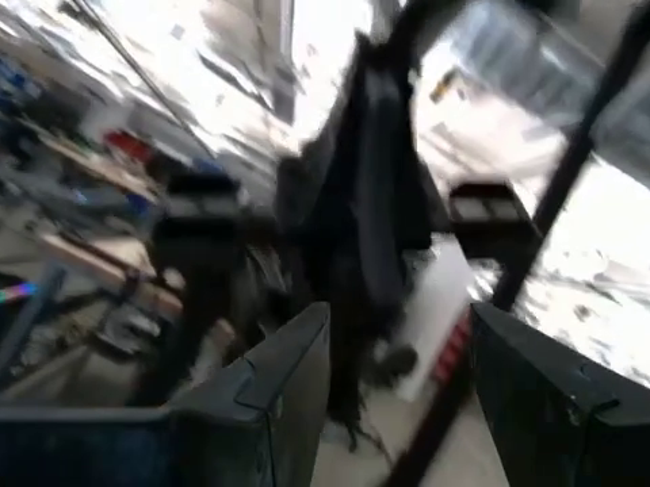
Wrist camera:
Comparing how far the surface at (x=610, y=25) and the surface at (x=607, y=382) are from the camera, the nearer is the surface at (x=607, y=382).
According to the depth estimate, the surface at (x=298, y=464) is 0.07 meters from the camera.
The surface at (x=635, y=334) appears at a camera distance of 3.85 meters.
